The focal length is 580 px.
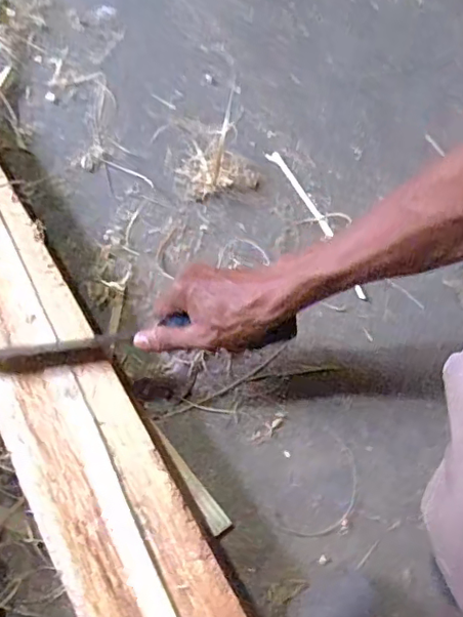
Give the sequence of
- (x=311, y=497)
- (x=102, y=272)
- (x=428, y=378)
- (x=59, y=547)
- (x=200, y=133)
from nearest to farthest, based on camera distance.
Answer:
(x=59, y=547)
(x=311, y=497)
(x=428, y=378)
(x=102, y=272)
(x=200, y=133)

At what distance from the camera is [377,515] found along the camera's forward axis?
21.18 inches

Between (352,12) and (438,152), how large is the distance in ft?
0.83

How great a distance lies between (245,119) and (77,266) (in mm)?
283

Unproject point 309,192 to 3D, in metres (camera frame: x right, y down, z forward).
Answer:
(0.100, -0.134, 0.747)

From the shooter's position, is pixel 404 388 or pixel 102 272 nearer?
pixel 404 388

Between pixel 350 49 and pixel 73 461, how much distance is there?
0.66 m

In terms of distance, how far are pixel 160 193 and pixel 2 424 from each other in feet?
1.12

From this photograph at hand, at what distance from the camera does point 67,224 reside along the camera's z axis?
74.0 cm

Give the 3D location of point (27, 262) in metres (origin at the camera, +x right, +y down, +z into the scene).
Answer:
(-0.197, -0.036, 0.628)

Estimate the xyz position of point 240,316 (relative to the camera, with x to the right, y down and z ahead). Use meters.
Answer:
(0.009, 0.010, 0.502)

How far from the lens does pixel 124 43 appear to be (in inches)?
34.41

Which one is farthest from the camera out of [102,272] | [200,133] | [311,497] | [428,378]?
[200,133]

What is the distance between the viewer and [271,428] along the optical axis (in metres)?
0.60

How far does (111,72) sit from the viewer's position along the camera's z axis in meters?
0.85

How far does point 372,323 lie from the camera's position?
644 mm

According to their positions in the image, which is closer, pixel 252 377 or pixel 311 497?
pixel 311 497

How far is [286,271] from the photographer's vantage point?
49.1 centimetres

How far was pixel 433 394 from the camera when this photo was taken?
0.61m

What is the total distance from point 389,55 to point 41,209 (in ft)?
1.62

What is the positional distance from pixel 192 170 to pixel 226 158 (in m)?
0.04

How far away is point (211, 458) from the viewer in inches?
23.18

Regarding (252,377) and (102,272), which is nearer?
(252,377)
